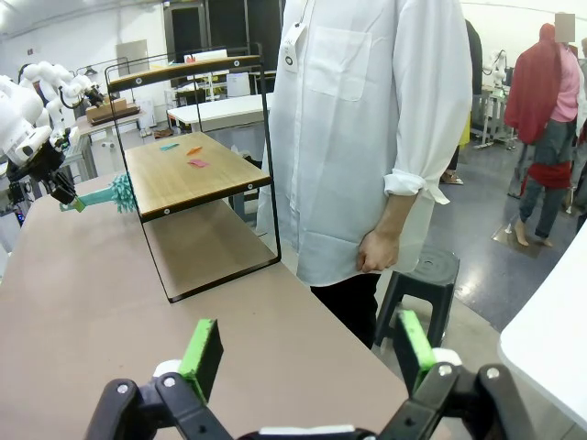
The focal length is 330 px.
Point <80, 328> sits 44.2 cm from the camera.
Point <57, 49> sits 411.1 cm from the camera.
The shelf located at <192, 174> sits 53.3 cm from the camera.
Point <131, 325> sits 45.4 cm from the camera.
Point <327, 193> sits 67.9 cm from the camera.
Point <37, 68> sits 159.5 cm from the camera.
